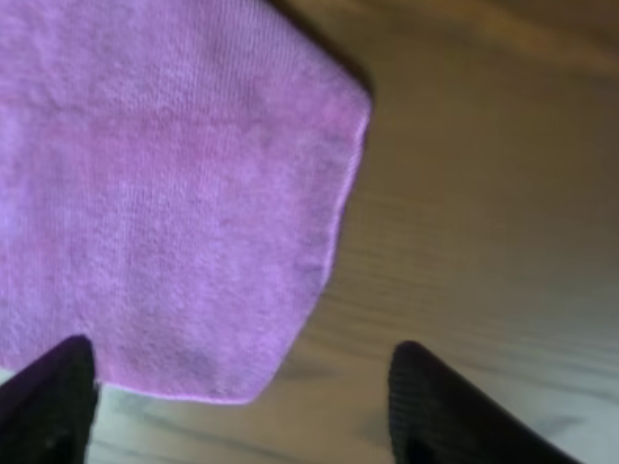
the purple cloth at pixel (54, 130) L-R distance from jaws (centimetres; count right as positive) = -8
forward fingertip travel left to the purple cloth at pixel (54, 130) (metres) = 0.15
